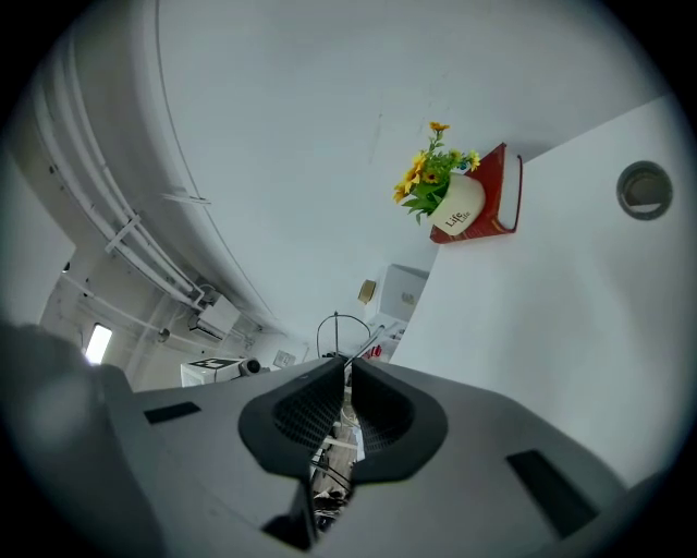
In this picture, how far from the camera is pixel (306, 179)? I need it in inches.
Looking through the camera, pixel (306, 179) is about 24.1 in away.
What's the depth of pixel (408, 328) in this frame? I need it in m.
Seen from the camera, pixel (408, 328) lies at a depth of 0.527 m.
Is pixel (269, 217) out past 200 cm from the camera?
No
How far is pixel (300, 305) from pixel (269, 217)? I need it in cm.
A string stretched from pixel (300, 305) to pixel (269, 217) would measure 124.1 cm.
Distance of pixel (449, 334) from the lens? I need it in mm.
The distance between the lens and pixel (449, 334) is 315 mm.
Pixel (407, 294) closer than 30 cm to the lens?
No
